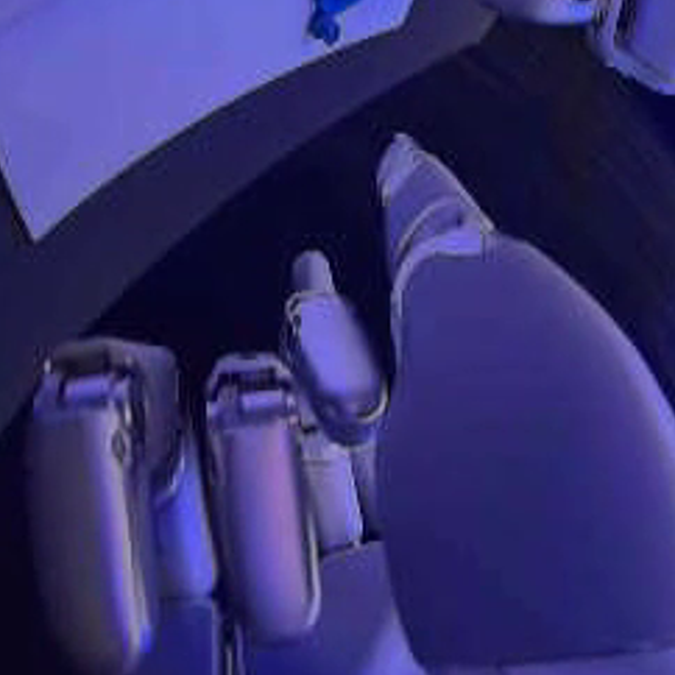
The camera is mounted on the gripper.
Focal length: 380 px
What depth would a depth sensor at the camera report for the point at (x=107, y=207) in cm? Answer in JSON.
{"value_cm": 23.8}
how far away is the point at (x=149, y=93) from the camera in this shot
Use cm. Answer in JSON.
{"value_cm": 19.5}
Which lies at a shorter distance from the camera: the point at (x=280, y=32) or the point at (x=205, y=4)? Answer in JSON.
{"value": "point at (x=205, y=4)"}
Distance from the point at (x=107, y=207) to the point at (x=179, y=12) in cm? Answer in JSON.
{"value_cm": 12.0}
